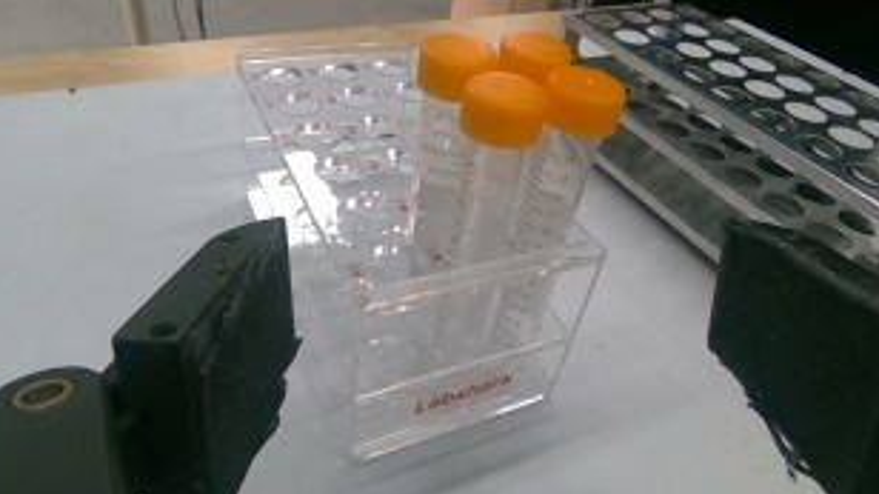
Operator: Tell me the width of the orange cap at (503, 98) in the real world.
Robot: The span of the orange cap at (503, 98) from edge to edge is 19 mm.
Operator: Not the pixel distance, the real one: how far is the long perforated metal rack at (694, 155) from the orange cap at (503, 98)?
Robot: The straight-line distance between the long perforated metal rack at (694, 155) and the orange cap at (503, 98) is 186 mm.
